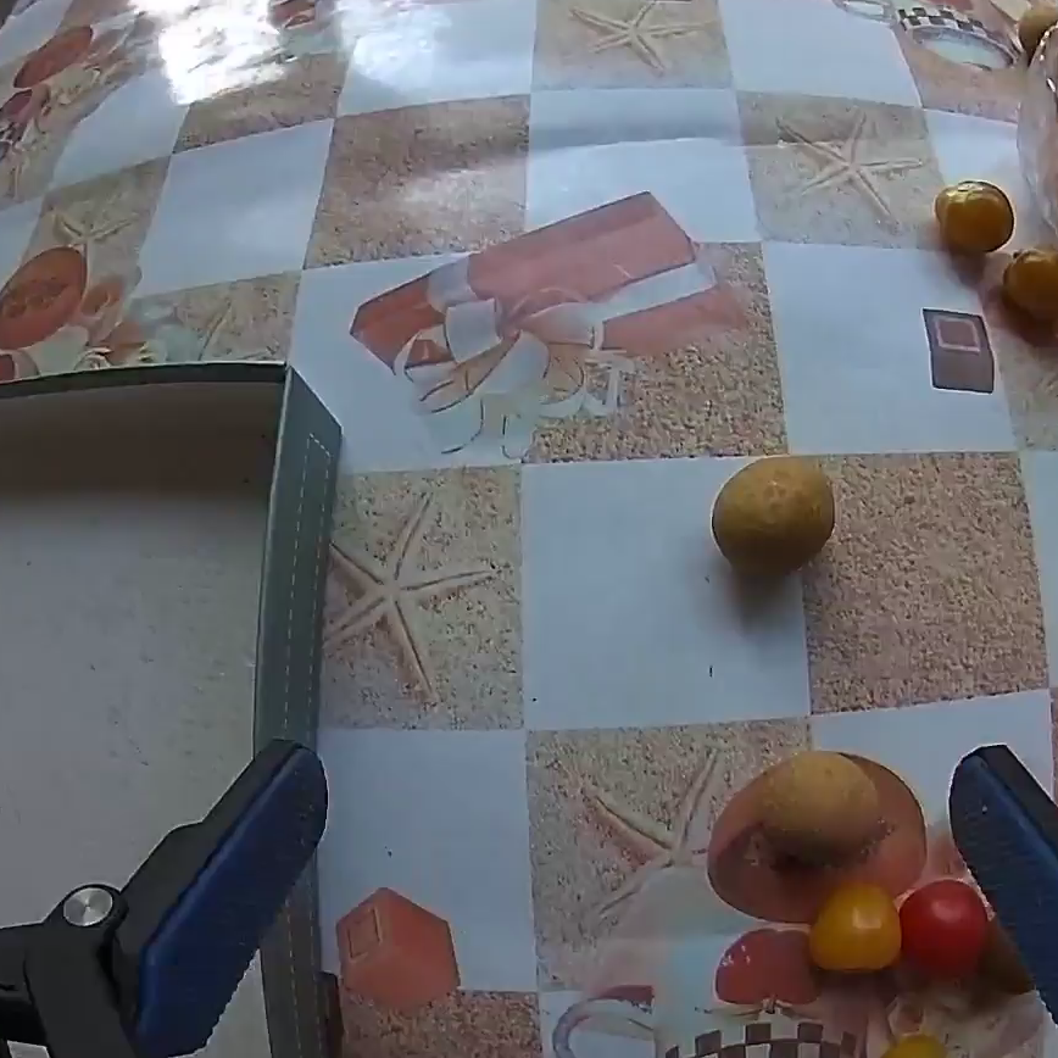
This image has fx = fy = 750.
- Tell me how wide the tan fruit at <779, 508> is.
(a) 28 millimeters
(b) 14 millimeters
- (a)
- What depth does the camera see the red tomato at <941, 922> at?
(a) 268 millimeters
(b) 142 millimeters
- (b)
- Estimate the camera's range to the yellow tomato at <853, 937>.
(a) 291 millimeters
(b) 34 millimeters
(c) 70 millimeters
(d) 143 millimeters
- (d)
